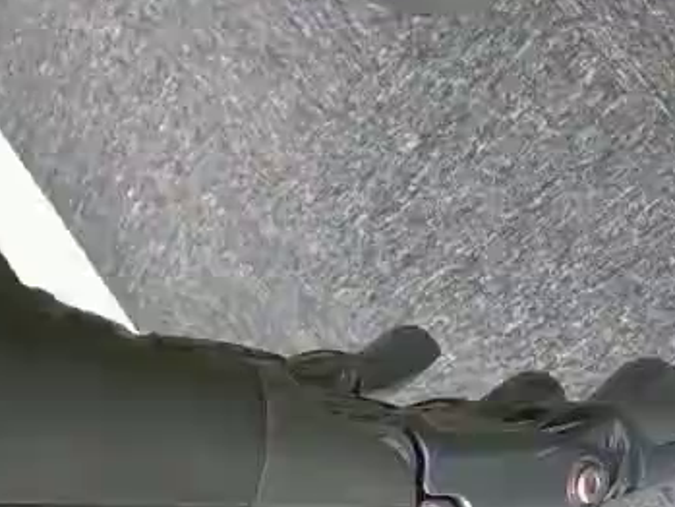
<question>In this image, is the surface at (646, 283) over 0.43 m away from the camera? Yes or no?</question>
<answer>Yes.</answer>
<question>Tell me the distance from the viewpoint to the surface at (343, 159).</question>
<answer>Somewhere near 0.873 m.</answer>
<question>depth from camera for the surface at (43, 271)</question>
<answer>Estimated at 1.321 m.</answer>
<question>Let me know the depth of the surface at (600, 99).</question>
<answer>Approximately 0.652 m.</answer>
<question>How far off is the surface at (126, 192) from whoever took this picture?</question>
<answer>1.164 m.</answer>
<question>Please tell me the depth of the surface at (579, 295) as seen from the camera.</question>
<answer>Depth: 0.741 m.</answer>
<question>Is the surface at (546, 316) in excess of 1 m from the lens? Yes or no?</question>
<answer>No.</answer>
<question>What is the true 3D distance from the surface at (646, 283) to the surface at (579, 295)?</question>
<answer>roughly 0.071 m</answer>
